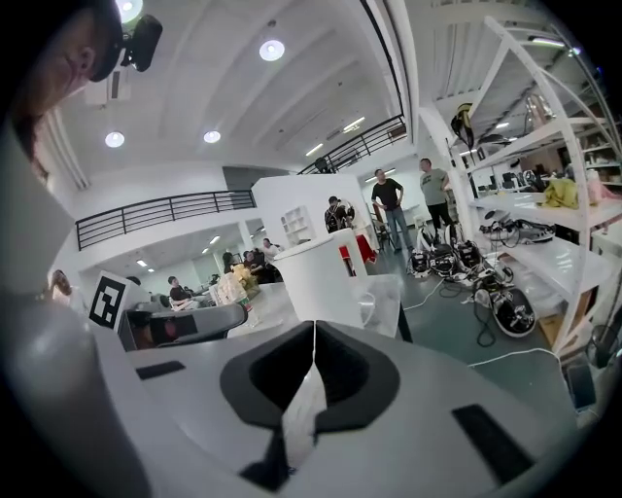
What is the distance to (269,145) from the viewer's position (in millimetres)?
6313

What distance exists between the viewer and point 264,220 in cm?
575.8

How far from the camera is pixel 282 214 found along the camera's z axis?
201.34 inches

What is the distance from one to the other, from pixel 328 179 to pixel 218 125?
15.445 feet

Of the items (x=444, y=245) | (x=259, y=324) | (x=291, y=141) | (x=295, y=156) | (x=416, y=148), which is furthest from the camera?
(x=295, y=156)

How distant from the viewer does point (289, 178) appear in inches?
181.22

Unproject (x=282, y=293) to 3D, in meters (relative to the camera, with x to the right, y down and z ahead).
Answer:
(-0.183, 0.259, 0.807)

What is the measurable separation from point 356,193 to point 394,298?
3723mm

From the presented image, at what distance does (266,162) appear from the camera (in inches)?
271.22

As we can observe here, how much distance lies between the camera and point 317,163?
577.6 cm

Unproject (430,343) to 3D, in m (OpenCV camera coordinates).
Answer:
(0.877, 0.727, 0.817)

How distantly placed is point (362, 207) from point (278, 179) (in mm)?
3138

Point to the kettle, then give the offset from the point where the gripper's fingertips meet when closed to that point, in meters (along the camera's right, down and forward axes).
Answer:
(321,283), offset (0.020, 0.013, 0.161)

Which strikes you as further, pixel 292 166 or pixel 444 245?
pixel 292 166

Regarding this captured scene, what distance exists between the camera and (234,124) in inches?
164.89

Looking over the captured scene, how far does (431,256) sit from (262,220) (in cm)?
574.3

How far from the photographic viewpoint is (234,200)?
543.3cm

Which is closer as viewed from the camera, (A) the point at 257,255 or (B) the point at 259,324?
(B) the point at 259,324
